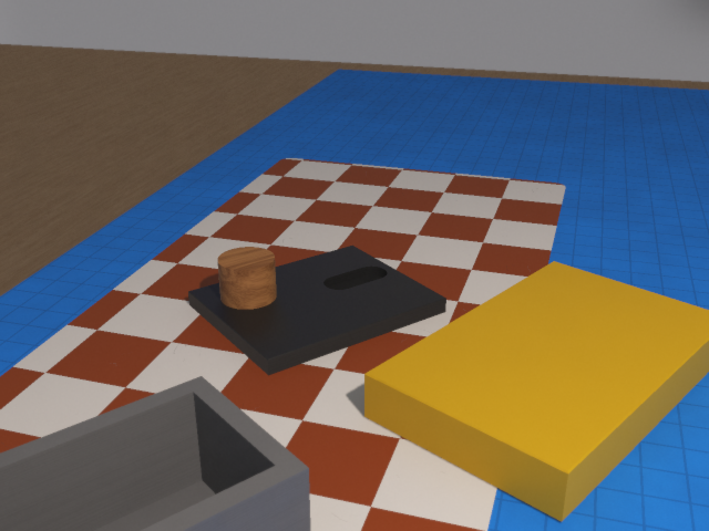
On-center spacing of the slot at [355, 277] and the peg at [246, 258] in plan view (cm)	7.5
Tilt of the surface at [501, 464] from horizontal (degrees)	90
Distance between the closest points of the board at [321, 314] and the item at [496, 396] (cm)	3.9
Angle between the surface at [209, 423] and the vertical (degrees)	0
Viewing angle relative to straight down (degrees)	65
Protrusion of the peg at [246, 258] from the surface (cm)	2.7
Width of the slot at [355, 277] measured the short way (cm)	2.1
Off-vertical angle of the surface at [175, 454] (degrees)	0
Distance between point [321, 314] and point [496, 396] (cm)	14.7
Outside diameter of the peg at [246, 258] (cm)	3.6
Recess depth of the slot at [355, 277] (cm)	0.7
